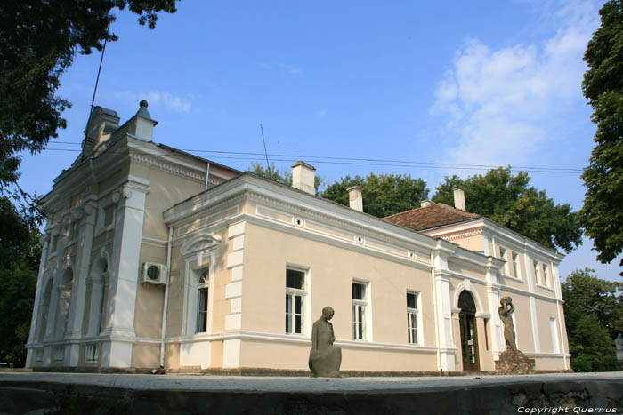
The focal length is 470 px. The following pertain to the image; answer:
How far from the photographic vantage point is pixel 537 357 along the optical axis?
24.1m

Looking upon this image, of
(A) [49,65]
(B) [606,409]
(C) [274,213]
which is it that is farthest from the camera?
(C) [274,213]

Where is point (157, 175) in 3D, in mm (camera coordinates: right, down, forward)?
(-4919, -1027, 15023)

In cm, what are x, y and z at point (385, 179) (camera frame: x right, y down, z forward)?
(610, -234, 3847)

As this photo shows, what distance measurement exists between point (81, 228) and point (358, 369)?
10319mm

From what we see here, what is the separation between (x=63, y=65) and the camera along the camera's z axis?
40.9 ft

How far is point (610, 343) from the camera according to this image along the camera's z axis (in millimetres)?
35312

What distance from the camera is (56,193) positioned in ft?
59.6

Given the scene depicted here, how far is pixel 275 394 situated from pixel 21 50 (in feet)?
40.6

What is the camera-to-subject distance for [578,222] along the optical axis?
1645cm

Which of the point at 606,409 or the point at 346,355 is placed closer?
the point at 606,409

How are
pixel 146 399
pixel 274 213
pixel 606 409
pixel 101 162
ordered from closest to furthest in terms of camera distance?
pixel 146 399
pixel 606 409
pixel 274 213
pixel 101 162

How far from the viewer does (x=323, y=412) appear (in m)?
3.14

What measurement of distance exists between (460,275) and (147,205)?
12.4m

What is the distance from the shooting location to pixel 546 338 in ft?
84.3

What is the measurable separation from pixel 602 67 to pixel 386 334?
11.8 meters

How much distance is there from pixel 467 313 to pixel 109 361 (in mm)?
13639

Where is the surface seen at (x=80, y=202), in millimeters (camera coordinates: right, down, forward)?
(-8320, -192, 16891)

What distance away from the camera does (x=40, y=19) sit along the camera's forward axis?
11633mm

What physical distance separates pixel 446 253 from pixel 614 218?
5704mm

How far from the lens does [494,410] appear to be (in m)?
4.14

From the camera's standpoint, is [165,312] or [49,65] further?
[165,312]

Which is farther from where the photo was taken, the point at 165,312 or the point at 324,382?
the point at 165,312
